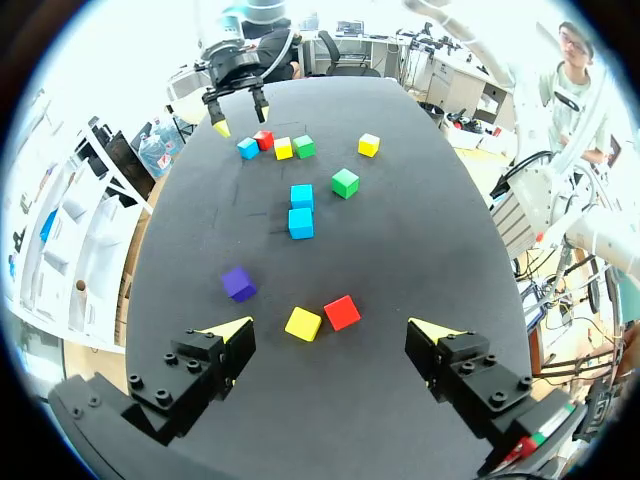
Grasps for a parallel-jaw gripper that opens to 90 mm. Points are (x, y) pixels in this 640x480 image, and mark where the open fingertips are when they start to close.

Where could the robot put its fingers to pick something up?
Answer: [[273, 161], [291, 142]]

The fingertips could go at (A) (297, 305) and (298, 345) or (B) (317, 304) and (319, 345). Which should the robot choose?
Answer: A

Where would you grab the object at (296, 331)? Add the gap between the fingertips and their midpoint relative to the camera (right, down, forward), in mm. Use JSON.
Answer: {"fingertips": [[285, 316], [327, 334]], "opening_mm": 54, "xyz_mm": [-27, 95, 232]}

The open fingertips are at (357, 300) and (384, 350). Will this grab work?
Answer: No

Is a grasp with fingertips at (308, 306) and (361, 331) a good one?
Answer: No

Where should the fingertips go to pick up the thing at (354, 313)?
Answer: [[333, 284], [348, 346]]

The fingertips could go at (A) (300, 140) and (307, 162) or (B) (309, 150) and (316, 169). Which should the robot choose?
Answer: A

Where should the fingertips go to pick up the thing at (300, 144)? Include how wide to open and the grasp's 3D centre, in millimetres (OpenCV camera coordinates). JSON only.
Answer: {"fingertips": [[291, 162], [322, 144]], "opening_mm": 76, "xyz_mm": [-42, -172, 368]}

